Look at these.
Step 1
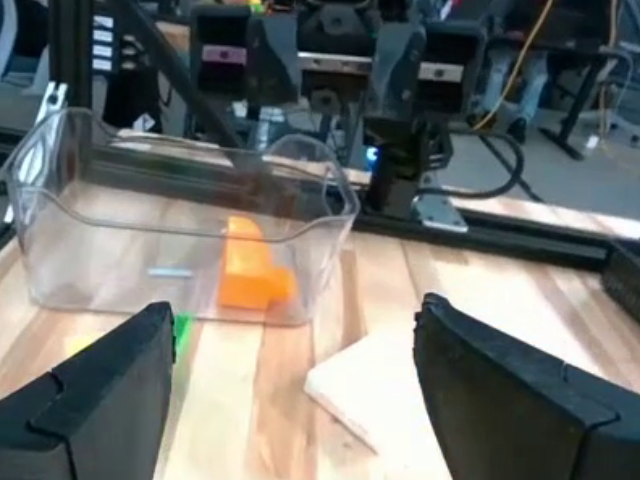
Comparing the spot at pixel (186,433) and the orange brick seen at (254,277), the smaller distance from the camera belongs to the spot at pixel (186,433).
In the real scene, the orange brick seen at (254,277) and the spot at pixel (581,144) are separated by 451 cm, point to point.
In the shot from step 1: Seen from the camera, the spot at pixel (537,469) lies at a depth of 7 cm.
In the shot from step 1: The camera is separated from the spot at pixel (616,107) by 476 cm.
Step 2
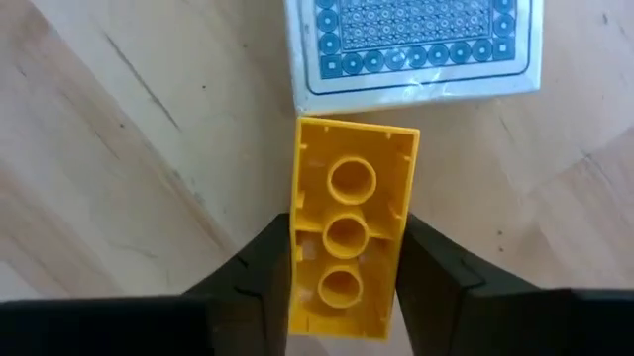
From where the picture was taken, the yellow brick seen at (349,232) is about 10 cm away.
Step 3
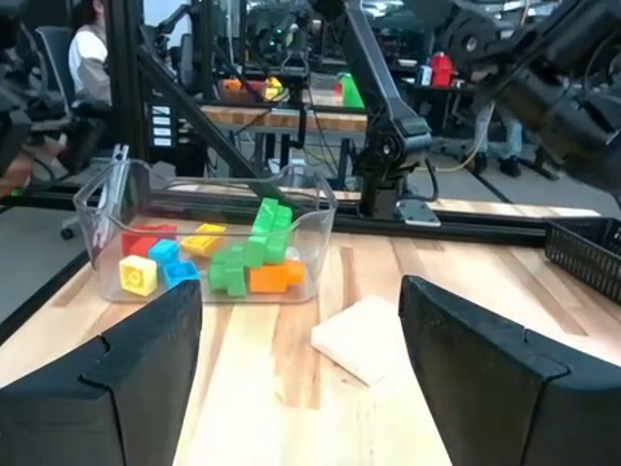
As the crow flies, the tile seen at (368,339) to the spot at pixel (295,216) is 24 cm.
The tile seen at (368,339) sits 37 cm from the camera.
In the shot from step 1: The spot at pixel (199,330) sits 39 cm from the camera.
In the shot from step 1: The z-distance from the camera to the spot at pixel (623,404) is 7 cm.
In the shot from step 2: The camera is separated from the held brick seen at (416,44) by 8 cm.
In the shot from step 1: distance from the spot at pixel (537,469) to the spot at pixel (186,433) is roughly 28 cm
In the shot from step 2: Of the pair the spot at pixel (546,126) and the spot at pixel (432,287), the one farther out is the spot at pixel (546,126).
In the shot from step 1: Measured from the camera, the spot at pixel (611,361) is 48 cm away.
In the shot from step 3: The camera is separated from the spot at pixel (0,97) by 32 cm.
